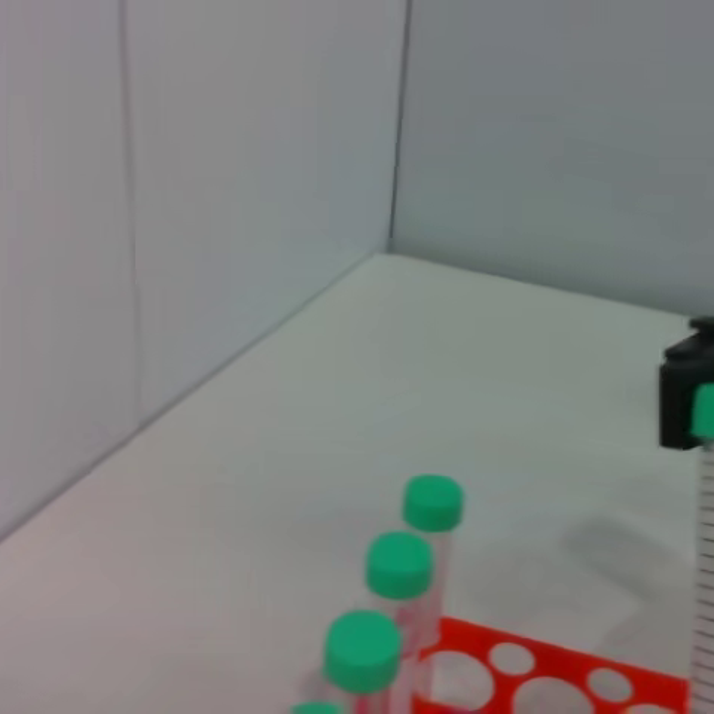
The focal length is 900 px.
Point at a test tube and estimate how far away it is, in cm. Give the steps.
Position in the image: (365, 640)
Opposite edges: (324, 660), (398, 663)
Apparent span = √((398 - 324)² + (663 - 660)²) = 74 px
Real span ≈ 2.0 cm
Distance = focal length · real span / apparent span = 900 · 2.0 / 74 = 24.3 cm
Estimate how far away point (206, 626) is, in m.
0.398
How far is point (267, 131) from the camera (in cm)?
57.2
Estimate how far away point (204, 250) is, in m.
0.538
